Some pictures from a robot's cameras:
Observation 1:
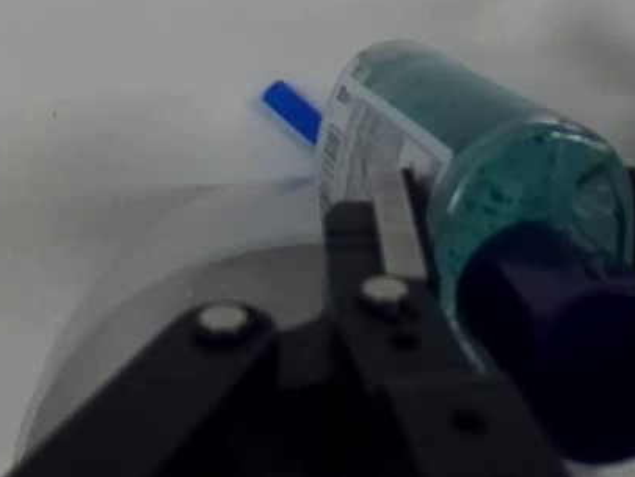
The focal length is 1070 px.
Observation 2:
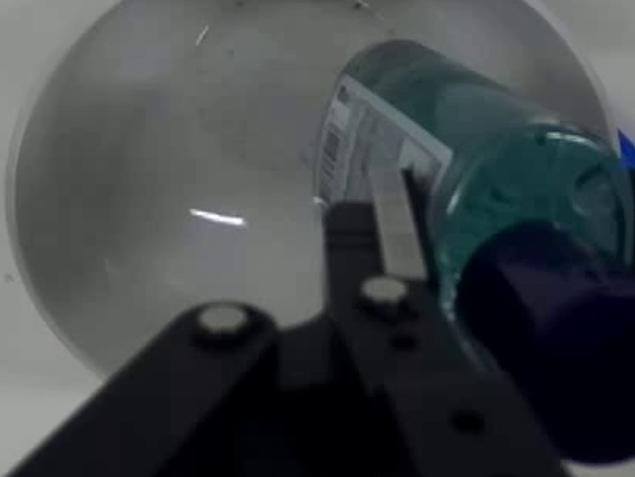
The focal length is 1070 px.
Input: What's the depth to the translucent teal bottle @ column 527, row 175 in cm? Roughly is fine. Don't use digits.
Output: Sixteen centimetres.
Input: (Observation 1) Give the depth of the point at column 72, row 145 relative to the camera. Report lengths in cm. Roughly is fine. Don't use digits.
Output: Thirty-one centimetres.
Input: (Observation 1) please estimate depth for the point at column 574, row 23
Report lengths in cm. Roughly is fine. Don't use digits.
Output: Thirty-one centimetres.
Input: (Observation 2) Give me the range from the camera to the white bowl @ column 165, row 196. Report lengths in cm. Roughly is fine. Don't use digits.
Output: Thirty-four centimetres.
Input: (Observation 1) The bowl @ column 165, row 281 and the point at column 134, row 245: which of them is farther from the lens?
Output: The point at column 134, row 245.
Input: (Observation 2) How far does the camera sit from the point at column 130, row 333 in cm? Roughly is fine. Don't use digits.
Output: Thirty-one centimetres.
